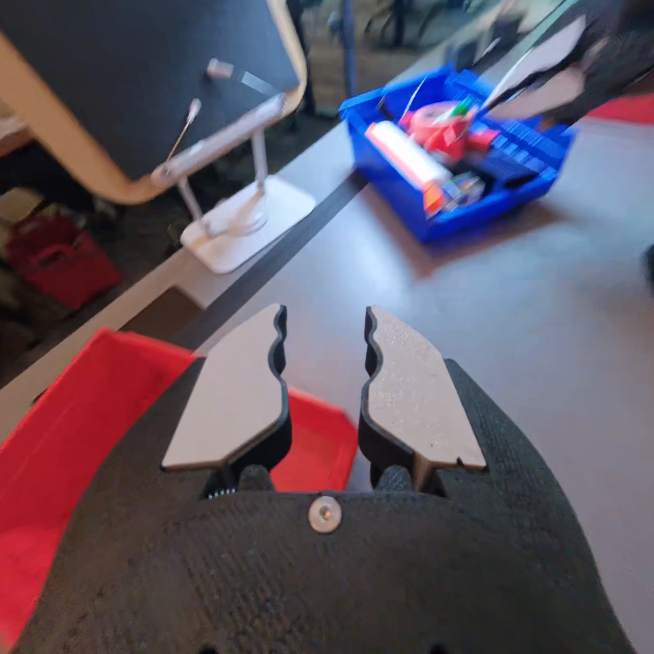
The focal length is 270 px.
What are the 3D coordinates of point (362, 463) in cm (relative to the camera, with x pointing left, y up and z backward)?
(-3.8, -14.4, -29.0)

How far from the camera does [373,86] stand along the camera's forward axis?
229.3 centimetres

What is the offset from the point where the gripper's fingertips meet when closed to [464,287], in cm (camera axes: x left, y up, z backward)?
(-19.0, 4.5, -23.4)

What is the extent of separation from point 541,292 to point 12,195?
11.716 feet

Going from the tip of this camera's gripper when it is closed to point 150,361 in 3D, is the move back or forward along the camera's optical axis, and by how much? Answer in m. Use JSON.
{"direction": "forward", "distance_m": 0.190}

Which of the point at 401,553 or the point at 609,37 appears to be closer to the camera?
the point at 401,553

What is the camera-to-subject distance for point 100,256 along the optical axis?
1.39m

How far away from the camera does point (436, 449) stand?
65 mm

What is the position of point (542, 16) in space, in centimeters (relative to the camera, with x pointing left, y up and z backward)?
(-61.9, 89.2, -78.9)

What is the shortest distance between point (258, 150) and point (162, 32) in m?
0.17

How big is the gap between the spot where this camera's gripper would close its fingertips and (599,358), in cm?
34.8

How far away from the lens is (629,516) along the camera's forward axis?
238 millimetres

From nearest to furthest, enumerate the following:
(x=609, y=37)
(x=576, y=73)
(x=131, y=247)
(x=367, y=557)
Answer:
(x=367, y=557)
(x=609, y=37)
(x=576, y=73)
(x=131, y=247)

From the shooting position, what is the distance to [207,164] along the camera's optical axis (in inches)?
72.24

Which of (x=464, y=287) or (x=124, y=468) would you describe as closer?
(x=124, y=468)

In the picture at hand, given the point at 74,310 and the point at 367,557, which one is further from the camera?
the point at 74,310

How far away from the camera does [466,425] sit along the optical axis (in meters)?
0.07

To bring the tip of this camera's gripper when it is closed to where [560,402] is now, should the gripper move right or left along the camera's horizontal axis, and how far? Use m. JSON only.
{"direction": "right", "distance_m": 0.247}

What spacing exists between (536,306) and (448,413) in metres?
0.36

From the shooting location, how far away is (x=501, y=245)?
0.41 meters

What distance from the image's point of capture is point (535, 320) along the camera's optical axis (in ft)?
1.11

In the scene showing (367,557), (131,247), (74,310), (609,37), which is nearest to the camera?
(367,557)

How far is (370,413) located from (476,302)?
13.75 inches

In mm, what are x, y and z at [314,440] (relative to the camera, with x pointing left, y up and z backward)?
(14, -127, -307)

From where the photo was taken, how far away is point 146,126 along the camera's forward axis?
315mm

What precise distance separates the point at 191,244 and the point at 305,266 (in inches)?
9.04

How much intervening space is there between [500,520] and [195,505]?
0.191ft
